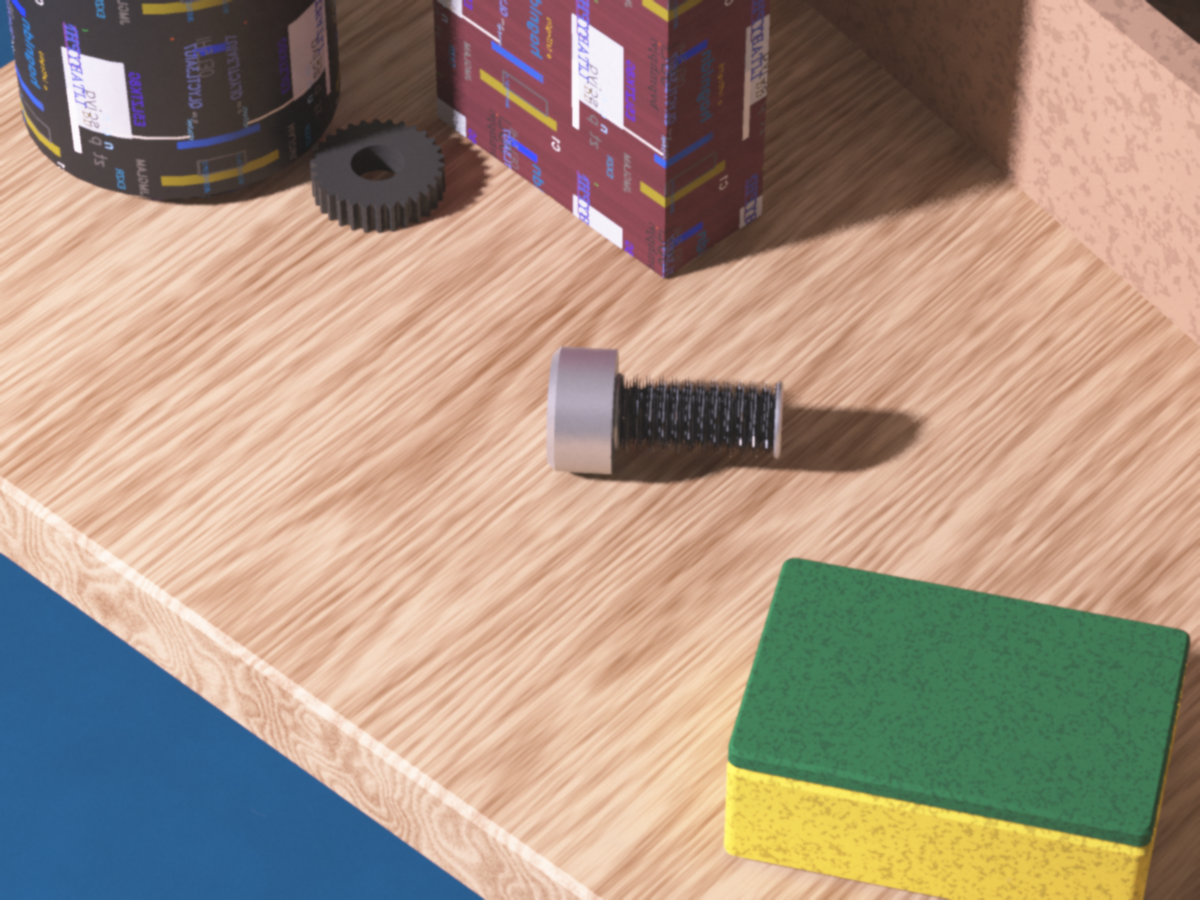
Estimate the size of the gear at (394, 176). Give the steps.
Physical size ≈ 3.5 cm
Opposite edges: (311, 176), (444, 176)
Apparent size = 444 − 311 = 133 px
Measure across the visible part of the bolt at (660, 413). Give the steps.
Physical size ≈ 5.8 cm
Opposite edges: (547, 408), (781, 419)
Apparent size = √((781 − 547)² + (419 − 408)²) = 234 px
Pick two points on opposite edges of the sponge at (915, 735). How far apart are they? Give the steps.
Physical size ≈ 9.5 cm
Opposite edges: (741, 703), (1165, 782)
Apparent size = √((1165 − 741)² + (782 − 703)²) = 431 px
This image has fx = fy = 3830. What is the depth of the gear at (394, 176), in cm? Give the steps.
Distance from the camera = focal length × physical size / apparent size = 3830 × 3.5 / 133 = 100.8 cm
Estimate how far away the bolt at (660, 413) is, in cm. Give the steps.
Distance from the camera = focal length × physical size / apparent size = 3830 × 5.8 / 234 = 94.9 cm
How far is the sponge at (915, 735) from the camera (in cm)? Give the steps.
Distance from the camera = focal length × physical size / apparent size = 3830 × 9.5 / 431 = 84.4 cm
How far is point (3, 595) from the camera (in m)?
2.150
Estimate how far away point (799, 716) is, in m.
0.846
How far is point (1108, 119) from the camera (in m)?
0.975
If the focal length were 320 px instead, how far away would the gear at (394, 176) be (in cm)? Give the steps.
Distance from the camera = focal length × physical size / apparent size = 320 × 3.5 / 133 = 8.4 cm
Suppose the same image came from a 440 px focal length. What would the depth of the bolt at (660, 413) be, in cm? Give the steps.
Distance from the camera = focal length × physical size / apparent size = 440 × 5.8 / 234 = 10.9 cm
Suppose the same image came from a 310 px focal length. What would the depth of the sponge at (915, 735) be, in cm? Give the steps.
Distance from the camera = focal length × physical size / apparent size = 310 × 9.5 / 431 = 6.8 cm
